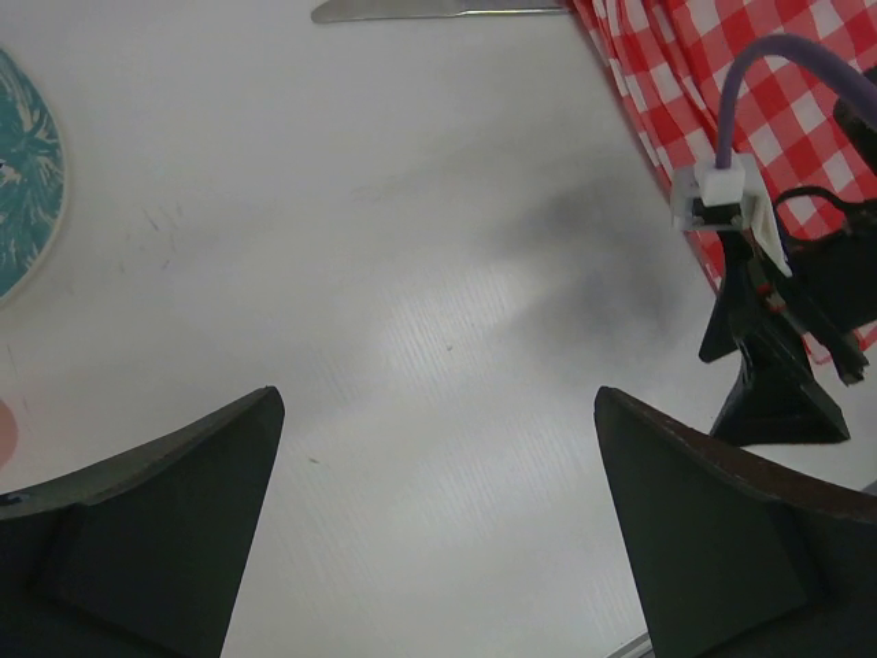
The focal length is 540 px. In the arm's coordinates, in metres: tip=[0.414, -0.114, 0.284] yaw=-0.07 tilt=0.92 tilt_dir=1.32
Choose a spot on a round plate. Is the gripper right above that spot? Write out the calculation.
Round plate: pixel (32, 154)
Going straight down, the gripper lands at: (343, 376)
Error right in the image ≈ -0.200 m
Error up in the image ≈ 0.147 m
Image right, in the arm's axes = (cos(yaw), sin(yaw)) = (cos(-0.07), sin(-0.07)) = (0.998, -0.070)
Image up, in the arm's axes = (-sin(yaw), cos(yaw)) = (0.070, 0.998)
Move = error right × image right + error up × image up = -0.200 × (0.998, -0.070) + 0.147 × (0.070, 0.998) = (-0.189, 0.161) m
Goal = tip + move = (0.414, -0.114) + (-0.189, 0.161) = (0.225, 0.047) m
Distance to move = √((-0.189)² + 0.161²) = 0.248 m
Lined up (within 0.02 m)? 0.248 ≥ 0.02, so no
